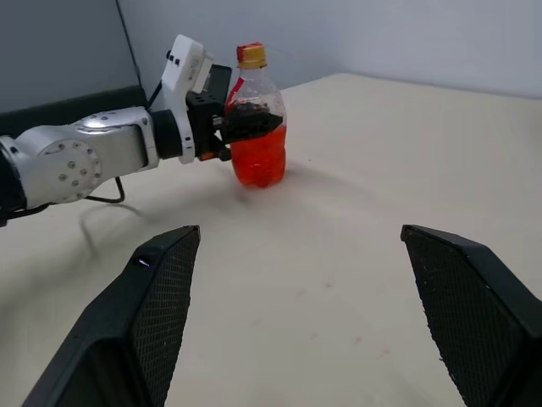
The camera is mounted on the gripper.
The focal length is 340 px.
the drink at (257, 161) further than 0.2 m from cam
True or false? true
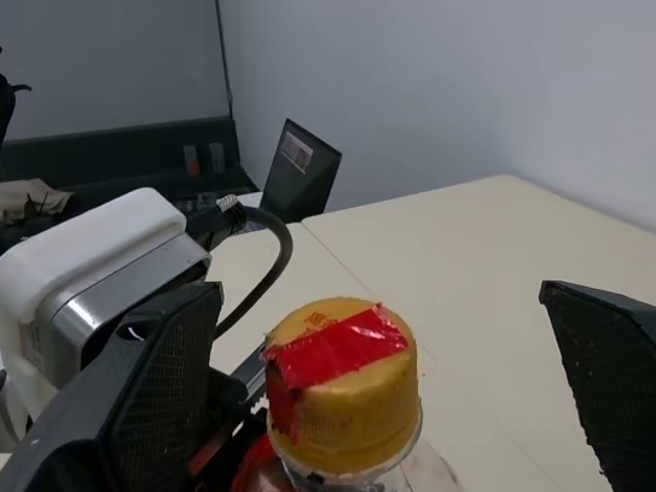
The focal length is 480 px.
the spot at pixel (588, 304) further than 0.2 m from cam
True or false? false
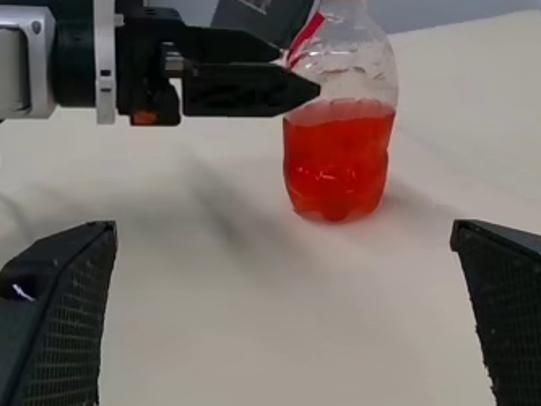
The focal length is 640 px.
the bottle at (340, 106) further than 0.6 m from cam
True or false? false
